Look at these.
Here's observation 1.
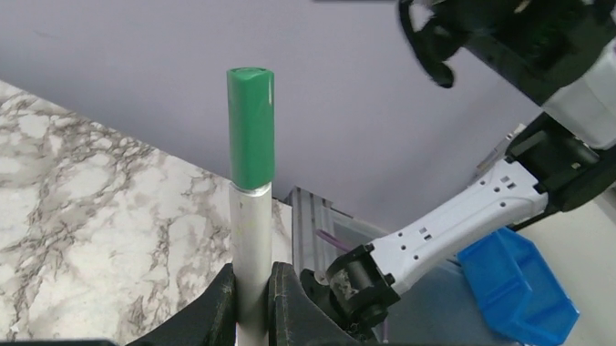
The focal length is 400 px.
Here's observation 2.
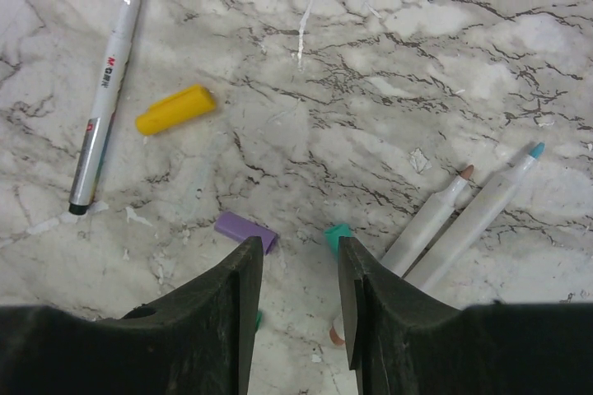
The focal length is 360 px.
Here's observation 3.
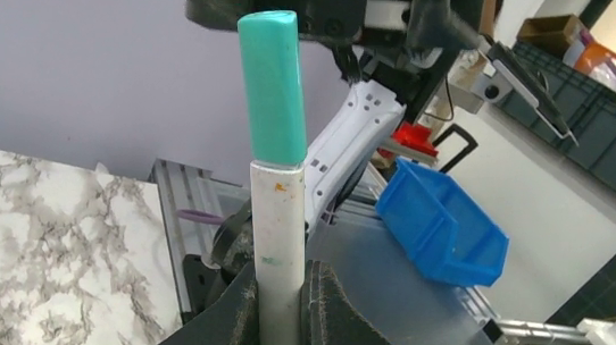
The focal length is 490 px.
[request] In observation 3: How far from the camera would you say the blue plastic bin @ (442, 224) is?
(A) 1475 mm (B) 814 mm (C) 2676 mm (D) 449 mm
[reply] (B) 814 mm
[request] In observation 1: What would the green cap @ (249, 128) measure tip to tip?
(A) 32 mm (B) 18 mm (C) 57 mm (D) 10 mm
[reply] (A) 32 mm
